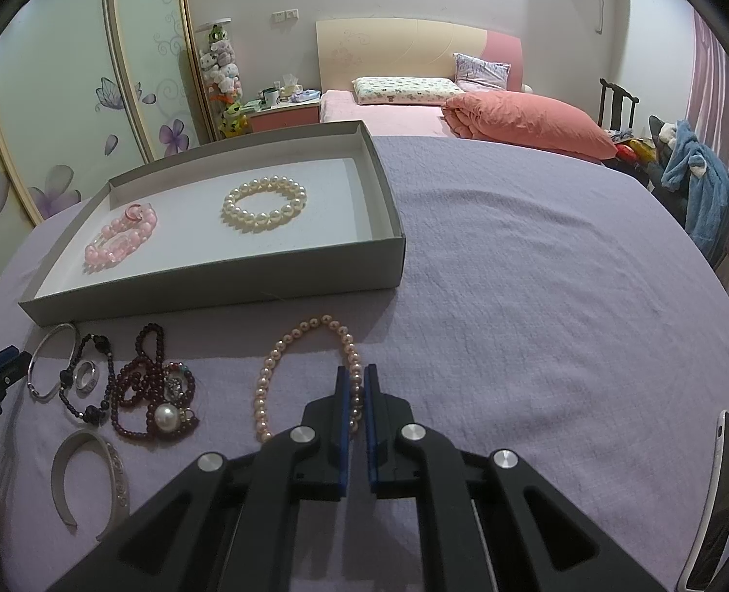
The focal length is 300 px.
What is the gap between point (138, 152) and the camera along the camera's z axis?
104.6 cm

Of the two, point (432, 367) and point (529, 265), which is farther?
point (529, 265)

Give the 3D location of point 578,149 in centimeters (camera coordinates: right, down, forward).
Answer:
(86.8, -59.9, 86.2)

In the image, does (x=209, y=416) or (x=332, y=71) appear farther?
(x=332, y=71)

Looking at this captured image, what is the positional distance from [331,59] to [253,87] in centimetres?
57.7

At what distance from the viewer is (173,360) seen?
5.29 inches

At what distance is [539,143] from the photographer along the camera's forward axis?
2.885 ft

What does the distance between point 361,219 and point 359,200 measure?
0.087 ft

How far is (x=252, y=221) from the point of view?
0.202m

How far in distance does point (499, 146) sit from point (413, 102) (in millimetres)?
1426

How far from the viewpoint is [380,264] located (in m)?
0.145

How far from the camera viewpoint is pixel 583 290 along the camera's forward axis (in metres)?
0.160

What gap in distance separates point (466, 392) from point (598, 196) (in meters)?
0.309

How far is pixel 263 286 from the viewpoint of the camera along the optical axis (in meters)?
0.147

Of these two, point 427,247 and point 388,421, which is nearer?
point 388,421

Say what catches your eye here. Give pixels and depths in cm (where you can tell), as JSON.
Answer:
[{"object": "silver cuff", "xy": [93, 478]}, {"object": "tray", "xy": [211, 289], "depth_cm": 14.3}, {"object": "ring", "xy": [87, 376]}, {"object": "phone", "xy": [711, 502]}, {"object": "pink pearl strand", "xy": [280, 366]}]

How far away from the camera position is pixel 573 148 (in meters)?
0.864

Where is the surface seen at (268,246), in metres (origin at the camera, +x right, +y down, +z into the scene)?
(-0.063, -0.033, 0.188)
